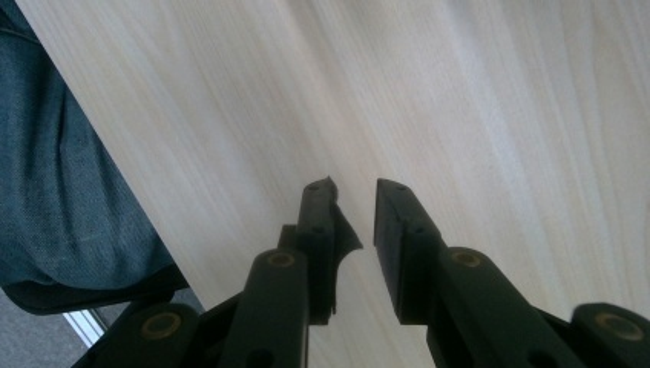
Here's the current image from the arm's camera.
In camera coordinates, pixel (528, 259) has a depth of 19.3 cm.
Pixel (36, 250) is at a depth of 23.6 cm.
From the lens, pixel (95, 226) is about 23.5 cm away.
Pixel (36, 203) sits 22.8 cm from the camera.
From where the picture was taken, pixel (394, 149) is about 18.0 cm away.
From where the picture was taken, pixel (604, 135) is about 17.0 cm away.
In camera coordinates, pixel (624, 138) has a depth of 17.0 cm.
